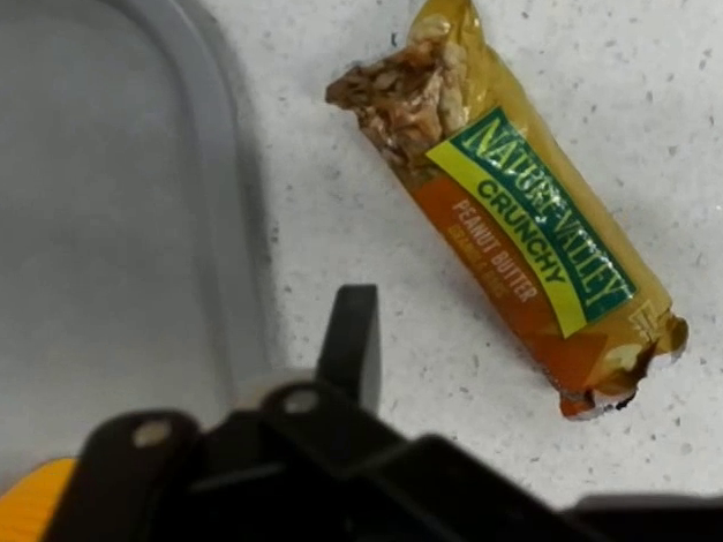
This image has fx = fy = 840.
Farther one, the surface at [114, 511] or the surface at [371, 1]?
the surface at [371, 1]

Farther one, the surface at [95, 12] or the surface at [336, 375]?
the surface at [95, 12]

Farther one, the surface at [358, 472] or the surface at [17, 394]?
the surface at [17, 394]

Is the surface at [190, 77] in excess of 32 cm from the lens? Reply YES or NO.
NO

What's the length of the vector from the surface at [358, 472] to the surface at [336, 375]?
Straight line: 3 cm.

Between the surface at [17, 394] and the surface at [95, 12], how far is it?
About 14 cm apart.

